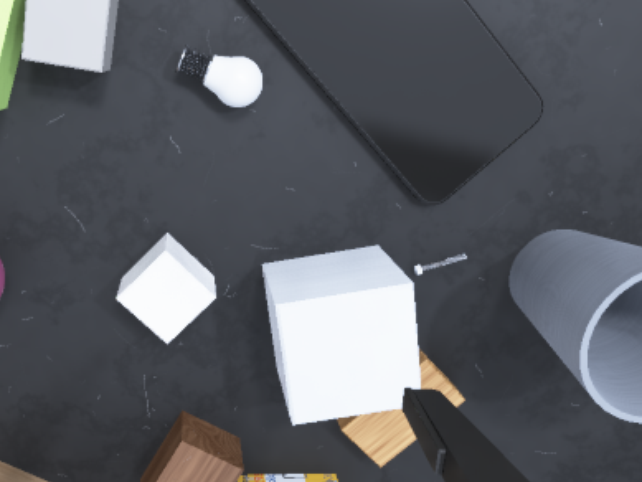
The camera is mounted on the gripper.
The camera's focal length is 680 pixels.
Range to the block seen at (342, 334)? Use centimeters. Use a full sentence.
The z-distance from the camera to the block seen at (342, 334) is 31.0 cm.
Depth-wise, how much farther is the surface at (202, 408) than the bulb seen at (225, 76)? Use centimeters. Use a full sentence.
With the bulb seen at (225, 76) set to zero depth, the surface at (202, 408) sits at 6.7 cm.
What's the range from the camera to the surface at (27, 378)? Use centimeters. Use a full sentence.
The camera sees the surface at (27, 378) at a depth of 35.1 cm.
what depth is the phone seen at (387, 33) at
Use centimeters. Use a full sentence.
Measured from the camera, the phone seen at (387, 33) is 32.9 cm away.
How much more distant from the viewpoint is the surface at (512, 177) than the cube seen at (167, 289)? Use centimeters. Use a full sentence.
In this image, the surface at (512, 177) is behind the cube seen at (167, 289) by roughly 5.3 cm.
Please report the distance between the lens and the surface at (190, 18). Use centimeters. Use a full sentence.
The estimated depth of the surface at (190, 18) from the camera is 31.8 cm.
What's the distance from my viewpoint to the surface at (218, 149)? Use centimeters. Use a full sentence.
The camera is separated from the surface at (218, 149) by 33.7 cm.
